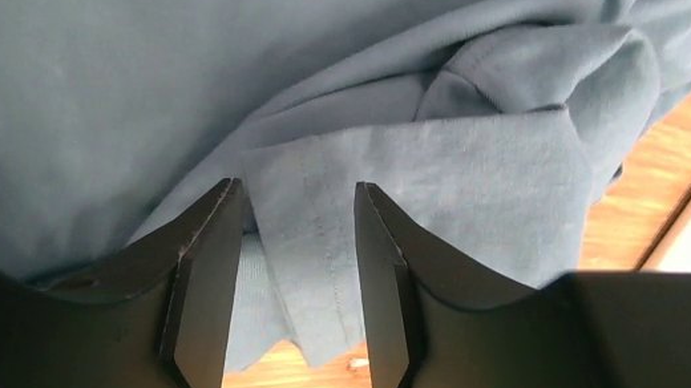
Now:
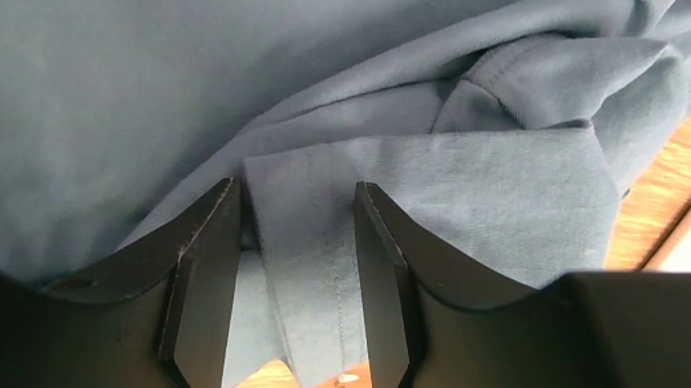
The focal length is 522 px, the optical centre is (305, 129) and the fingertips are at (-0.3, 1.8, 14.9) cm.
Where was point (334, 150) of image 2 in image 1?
[326, 141]
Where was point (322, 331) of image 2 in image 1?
[321, 307]
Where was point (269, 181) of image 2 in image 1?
[266, 172]
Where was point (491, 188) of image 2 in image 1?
[476, 169]
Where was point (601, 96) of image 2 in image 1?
[573, 80]
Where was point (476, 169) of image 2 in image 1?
[463, 152]
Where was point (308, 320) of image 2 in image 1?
[308, 297]
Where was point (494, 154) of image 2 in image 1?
[480, 138]
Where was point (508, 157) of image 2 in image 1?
[492, 140]
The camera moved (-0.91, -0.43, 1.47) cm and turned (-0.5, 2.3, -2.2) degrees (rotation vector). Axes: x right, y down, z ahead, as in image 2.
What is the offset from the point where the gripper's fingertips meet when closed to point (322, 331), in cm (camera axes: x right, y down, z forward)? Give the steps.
Same point in image 1: (321, 307)
Lens distortion: small
With the camera's turn undone = (321, 307) rotated by (0.5, -2.3, 2.2) degrees = (293, 302)
Parallax in x = 293 - 322 = -29 px
Pixels from centre = 293 - 305 = -12 px
Depth = (focal length × move right - pixels from centre × move ahead) / parallax = (522 × (-0.91) - (-12) × 1.47) / (-29) = (-475.02 - (-17.64)) / (-29) = -457.38 / (-29) = 15.8 cm
Right of the camera = (x - centre x) × depth / focal length = (322 - 305) × 15.8 / 522 = 0.5 cm
Down from the camera = (y - centre y) × depth / focal length = (331 - 129) × 15.8 / 522 = 6.1 cm
Offset = (right, down, depth) - fingertips = (0.5, 6.1, 15.8) - (-0.3, 1.8, 14.9) = (0.8, 4.3, 0.9) cm
Between the fingers? no
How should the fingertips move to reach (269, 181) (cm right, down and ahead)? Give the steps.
Same point in image 1: (266, 172)
Lens distortion: small
With the camera's turn undone = (266, 172) rotated by (0.5, -2.3, 2.2) degrees = (243, 166)
Parallax in x = 243 - 269 = -26 px
Pixels from centre = 243 - 305 = -62 px
Depth = (focal length × move right - pixels from centre × move ahead) / parallax = (522 × (-0.91) - (-62) × 1.47) / (-26) = (-475.02 - (-91.14)) / (-26) = -383.88 / (-26) = 14.8 cm
Right of the camera = (x - centre x) × depth / focal length = (269 - 305) × 14.8 / 522 = -1.0 cm
Down from the camera = (y - centre y) × depth / focal length = (181 - 129) × 14.8 / 522 = 1.5 cm
Offset = (right, down, depth) - fingertips = (-1.0, 1.5, 14.8) - (-0.3, 1.8, 14.9) = (-0.7, -0.3, -0.1) cm
Between the fingers? yes
